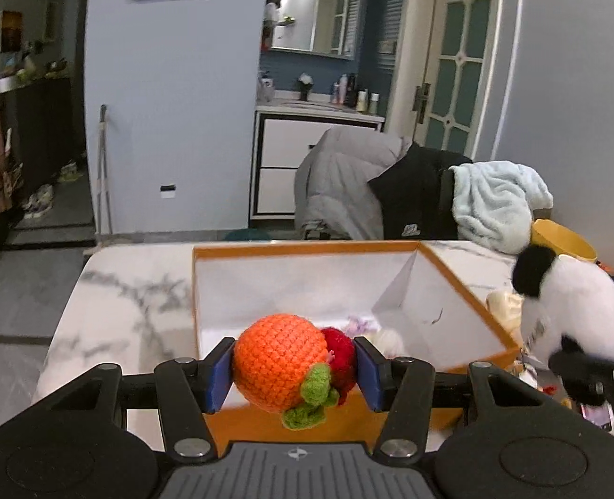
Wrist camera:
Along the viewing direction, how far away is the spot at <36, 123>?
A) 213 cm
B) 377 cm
A) 213 cm
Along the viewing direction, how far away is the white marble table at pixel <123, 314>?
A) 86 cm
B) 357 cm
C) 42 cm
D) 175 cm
C) 42 cm
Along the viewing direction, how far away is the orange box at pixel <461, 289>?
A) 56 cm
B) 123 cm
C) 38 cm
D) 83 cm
C) 38 cm
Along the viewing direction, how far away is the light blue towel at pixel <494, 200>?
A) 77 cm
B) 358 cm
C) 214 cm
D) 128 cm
A) 77 cm
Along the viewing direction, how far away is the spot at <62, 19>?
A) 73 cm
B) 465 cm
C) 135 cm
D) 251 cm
D) 251 cm
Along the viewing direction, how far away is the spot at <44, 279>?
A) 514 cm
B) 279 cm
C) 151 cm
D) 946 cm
C) 151 cm
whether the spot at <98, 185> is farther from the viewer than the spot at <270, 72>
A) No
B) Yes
A) No
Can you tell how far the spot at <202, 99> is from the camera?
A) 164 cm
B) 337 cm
A) 164 cm
